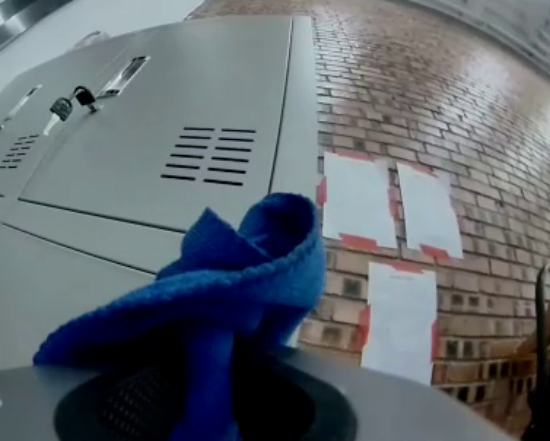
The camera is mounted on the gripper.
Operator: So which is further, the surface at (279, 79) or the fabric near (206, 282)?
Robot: surface at (279, 79)
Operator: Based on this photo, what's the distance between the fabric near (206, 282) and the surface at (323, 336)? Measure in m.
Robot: 0.53
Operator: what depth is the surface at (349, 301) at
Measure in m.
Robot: 0.55
